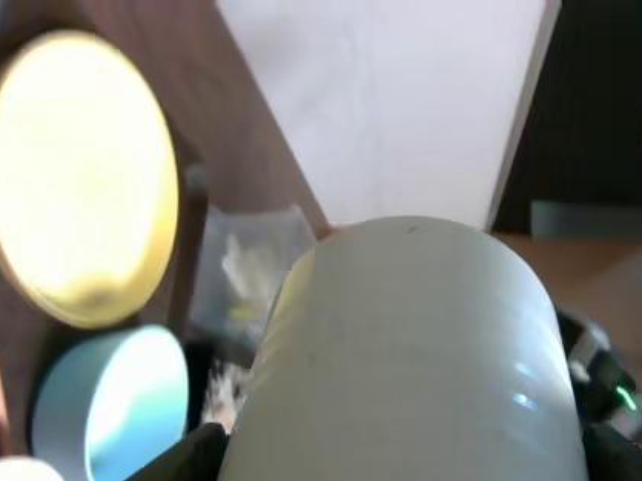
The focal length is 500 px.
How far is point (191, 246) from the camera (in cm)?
48.9
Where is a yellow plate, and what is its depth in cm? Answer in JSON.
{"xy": [71, 155], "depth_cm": 32.7}
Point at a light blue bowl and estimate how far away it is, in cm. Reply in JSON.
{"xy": [108, 420], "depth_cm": 36.8}
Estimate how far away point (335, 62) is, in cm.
62.7
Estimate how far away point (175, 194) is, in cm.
42.3
